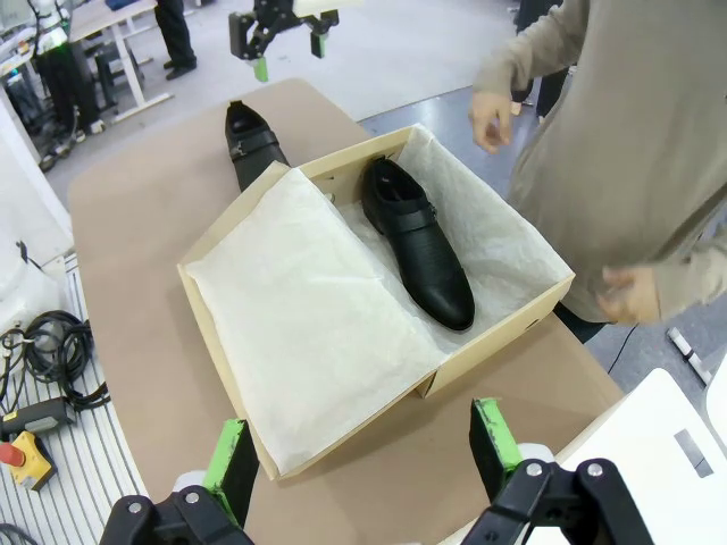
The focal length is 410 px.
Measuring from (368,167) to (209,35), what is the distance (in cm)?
315.2

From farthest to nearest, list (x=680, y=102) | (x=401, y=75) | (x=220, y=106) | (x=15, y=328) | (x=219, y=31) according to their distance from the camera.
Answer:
(x=219, y=31) > (x=401, y=75) > (x=220, y=106) > (x=15, y=328) > (x=680, y=102)

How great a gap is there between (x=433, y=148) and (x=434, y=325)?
240 mm

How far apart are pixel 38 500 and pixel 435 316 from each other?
815 mm

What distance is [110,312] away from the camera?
61.4 cm

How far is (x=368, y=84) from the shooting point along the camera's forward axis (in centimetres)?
214.8

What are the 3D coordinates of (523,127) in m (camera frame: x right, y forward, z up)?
(0.864, 1.942, 0.823)

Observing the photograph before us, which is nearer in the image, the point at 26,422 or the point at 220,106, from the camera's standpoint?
the point at 26,422

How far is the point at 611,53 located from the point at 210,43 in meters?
3.198

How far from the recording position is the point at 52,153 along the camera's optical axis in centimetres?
209.1

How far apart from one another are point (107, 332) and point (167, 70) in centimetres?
275.7

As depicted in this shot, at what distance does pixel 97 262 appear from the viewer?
2.234 feet

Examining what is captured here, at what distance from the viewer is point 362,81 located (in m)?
2.176

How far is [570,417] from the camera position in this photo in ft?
1.409

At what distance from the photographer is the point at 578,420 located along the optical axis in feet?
1.396

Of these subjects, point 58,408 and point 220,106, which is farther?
point 220,106

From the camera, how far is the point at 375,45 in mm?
2410

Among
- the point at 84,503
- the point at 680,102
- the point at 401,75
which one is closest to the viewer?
the point at 680,102

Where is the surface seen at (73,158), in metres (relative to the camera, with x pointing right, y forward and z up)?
(-1.848, 2.164, 0.827)

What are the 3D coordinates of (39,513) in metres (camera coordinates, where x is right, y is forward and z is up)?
(-0.613, 0.533, -0.440)

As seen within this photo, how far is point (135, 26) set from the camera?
298.8cm

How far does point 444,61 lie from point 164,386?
2391 mm
